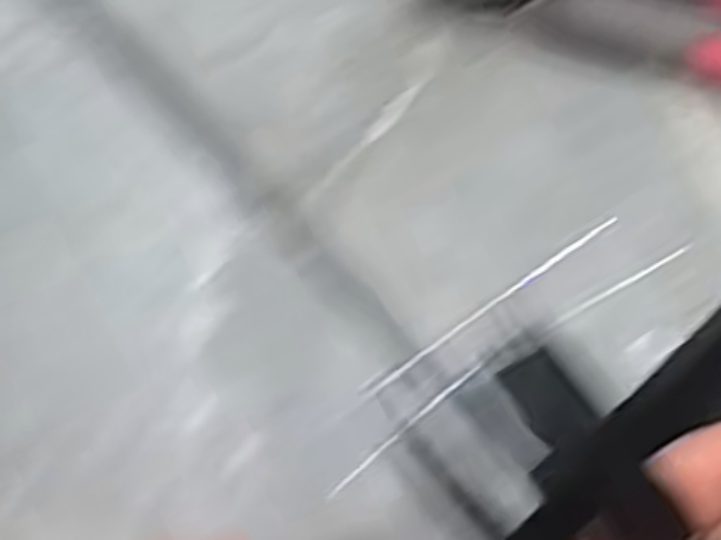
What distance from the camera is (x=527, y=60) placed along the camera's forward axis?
1.135 ft

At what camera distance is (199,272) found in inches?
13.72

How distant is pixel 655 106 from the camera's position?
0.331 metres

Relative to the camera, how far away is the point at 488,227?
0.336 meters

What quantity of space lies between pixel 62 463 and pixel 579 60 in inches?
7.50

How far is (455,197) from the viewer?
341 millimetres

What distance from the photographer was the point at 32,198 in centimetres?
36.7

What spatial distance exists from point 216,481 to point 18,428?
0.199ft

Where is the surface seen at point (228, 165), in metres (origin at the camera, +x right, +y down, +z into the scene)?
(-0.038, -0.032, 0.360)

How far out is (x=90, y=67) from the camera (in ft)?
1.242

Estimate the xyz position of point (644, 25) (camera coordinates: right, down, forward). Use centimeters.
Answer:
(8.9, -7.7, 33.9)

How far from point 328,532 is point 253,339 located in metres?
0.061

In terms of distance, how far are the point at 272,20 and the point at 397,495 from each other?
0.161m

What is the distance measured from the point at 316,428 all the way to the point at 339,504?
0.023m

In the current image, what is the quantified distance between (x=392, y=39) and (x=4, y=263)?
13.3 cm

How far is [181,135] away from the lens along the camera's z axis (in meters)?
0.366

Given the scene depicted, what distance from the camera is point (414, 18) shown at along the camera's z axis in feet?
1.183

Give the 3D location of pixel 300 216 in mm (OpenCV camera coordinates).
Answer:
(-16, -16, 350)
